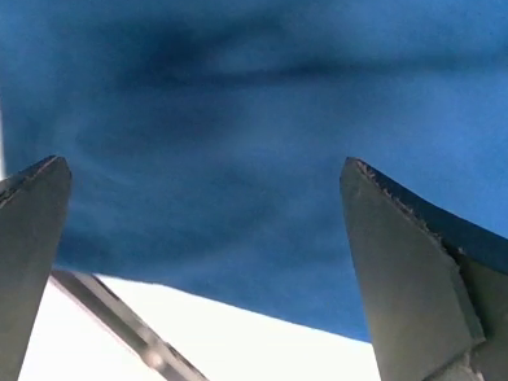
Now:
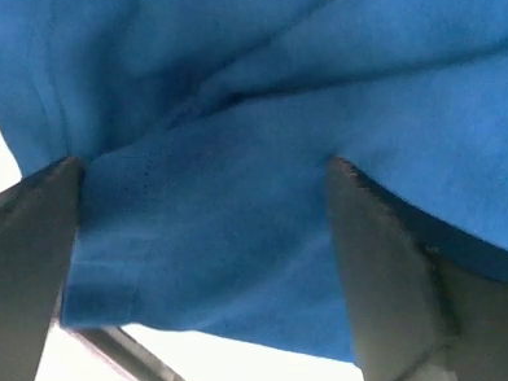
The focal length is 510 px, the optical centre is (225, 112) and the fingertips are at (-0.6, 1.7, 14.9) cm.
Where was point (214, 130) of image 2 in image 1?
[206, 99]
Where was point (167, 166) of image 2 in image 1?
[160, 130]
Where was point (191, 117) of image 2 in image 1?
[183, 81]
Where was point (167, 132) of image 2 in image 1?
[160, 96]
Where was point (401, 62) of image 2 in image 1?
[394, 60]
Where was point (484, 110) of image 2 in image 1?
[469, 114]
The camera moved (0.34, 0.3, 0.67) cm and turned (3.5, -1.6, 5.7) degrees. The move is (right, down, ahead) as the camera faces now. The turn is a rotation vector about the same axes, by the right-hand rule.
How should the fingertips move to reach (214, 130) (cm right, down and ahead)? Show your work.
In image 1: (206, 99)
Lens distortion: small
Corrected for the turn = (206, 99) rotated by (-3.5, 1.6, -5.7) degrees = (221, 131)
Parallax in x = 221 − 214 = 7 px, too small to triangulate
Depth ≈ 15.2 cm
Right of the camera = (x − centre x) × depth / focal length = (214 − 225) × 15.2 / 510 = -0.3 cm
Down from the camera = (y − centre y) × depth / focal length = (130 − 112) × 15.2 / 510 = 0.5 cm
From the fingertips = (right, down, depth) − fingertips = (-0.3, 0.5, 15.2) − (-0.6, 1.7, 14.9) = (0.3, -1.2, 0.3) cm
Is that point where the fingertips would close? maybe
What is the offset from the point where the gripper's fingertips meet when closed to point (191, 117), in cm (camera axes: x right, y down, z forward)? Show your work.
In image 1: (183, 81)
Lens distortion: small
Corrected for the turn = (183, 81) rotated by (-3.5, 1.6, -5.7) degrees = (196, 116)
Parallax in x = 196 − 191 = 5 px, too small to triangulate
Depth ≈ 15.5 cm
Right of the camera = (x − centre x) × depth / focal length = (191 − 225) × 15.5 / 510 = -1.0 cm
Down from the camera = (y − centre y) × depth / focal length = (117 − 112) × 15.5 / 510 = 0.2 cm
From the fingertips = (right, down, depth) − fingertips = (-1.0, 0.2, 15.5) − (-0.6, 1.7, 14.9) = (-0.4, -1.5, 0.6) cm
Is that point where the fingertips would close? no
